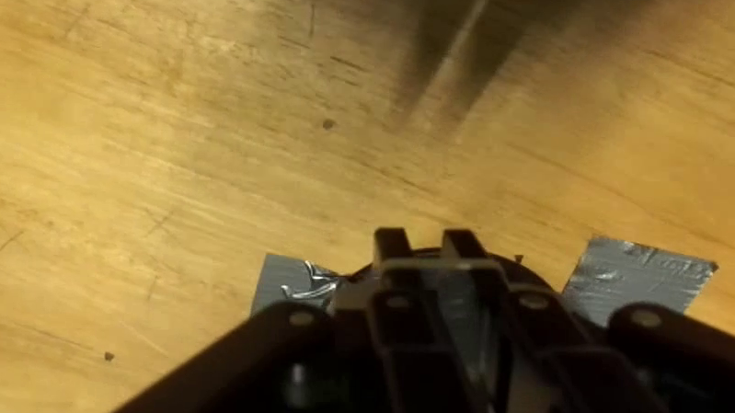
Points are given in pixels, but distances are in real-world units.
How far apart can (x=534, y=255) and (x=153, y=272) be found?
0.157 m

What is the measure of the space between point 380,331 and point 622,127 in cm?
15.4

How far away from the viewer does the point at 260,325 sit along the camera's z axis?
11.8 cm

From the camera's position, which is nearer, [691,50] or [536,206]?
[691,50]

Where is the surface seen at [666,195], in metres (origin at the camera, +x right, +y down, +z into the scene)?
(0.106, -0.004, 0.254)

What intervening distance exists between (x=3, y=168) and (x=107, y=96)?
5.9cm

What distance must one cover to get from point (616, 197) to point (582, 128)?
33 mm

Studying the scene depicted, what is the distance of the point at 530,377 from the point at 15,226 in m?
0.236

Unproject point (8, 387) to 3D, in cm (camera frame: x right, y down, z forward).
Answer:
(-18.4, 9.3, 33.5)

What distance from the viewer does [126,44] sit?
0.725 ft

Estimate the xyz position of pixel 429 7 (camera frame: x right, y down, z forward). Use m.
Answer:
(0.019, -0.063, 0.212)

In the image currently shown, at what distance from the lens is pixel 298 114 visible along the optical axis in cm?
23.6

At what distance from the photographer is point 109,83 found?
23.0cm

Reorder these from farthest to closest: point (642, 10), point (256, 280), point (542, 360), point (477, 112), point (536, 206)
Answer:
point (256, 280)
point (536, 206)
point (477, 112)
point (642, 10)
point (542, 360)

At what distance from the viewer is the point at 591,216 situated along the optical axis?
260 mm

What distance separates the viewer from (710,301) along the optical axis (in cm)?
28.4

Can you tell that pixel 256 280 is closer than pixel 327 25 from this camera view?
No

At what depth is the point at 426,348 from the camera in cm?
10.7

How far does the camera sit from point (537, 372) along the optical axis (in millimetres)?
108

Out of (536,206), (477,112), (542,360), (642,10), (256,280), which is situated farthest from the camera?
(256,280)

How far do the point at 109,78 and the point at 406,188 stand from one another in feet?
0.376

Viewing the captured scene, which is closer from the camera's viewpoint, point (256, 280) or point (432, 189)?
point (432, 189)

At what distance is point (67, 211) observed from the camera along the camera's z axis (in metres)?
0.265
